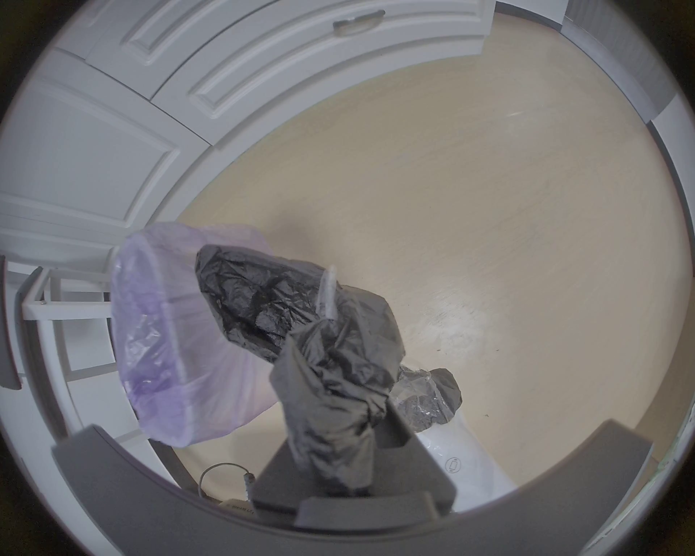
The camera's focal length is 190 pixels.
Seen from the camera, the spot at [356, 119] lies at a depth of 13 in.
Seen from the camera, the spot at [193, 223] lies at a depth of 17 in.
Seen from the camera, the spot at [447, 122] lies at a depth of 11 in.
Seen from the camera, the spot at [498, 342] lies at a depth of 10 in.
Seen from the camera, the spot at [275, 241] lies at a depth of 14 in.
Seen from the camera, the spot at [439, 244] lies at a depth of 11 in.
